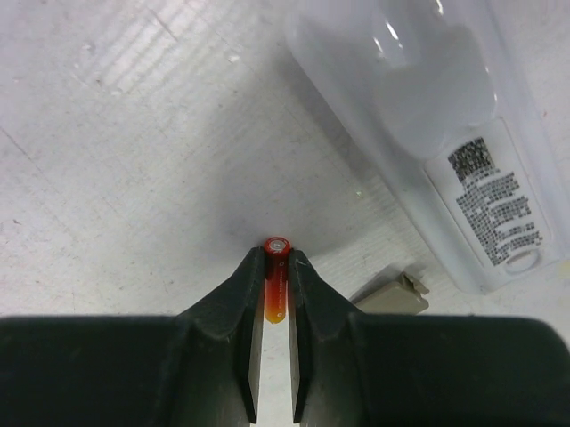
Which one is less deep in the scene, point [436, 308] or point [354, 106]? Answer: point [354, 106]
Which one is less deep in the scene, point [369, 287] or point [420, 68]? Answer: point [420, 68]
Which one is less deep in the scene, point [494, 115] or point [249, 268]? Answer: point [494, 115]
What's the camera's distance to point [317, 287] in centimeters? Leave out the unit. Answer: 9.8
How far does point [354, 106] sit from point [317, 287] in centimeters? Leave out the unit. Answer: 5.2
Can you measure point [420, 68] to point [436, 308] in centimeters? Leave out the unit. Answer: 12.5
